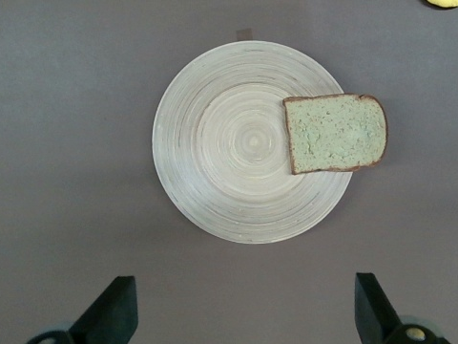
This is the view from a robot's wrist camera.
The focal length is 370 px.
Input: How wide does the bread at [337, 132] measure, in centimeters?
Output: 14.0
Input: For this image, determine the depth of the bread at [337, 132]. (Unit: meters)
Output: 0.525
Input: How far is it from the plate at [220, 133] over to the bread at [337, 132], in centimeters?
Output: 17.8
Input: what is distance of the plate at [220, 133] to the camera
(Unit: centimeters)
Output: 57.4
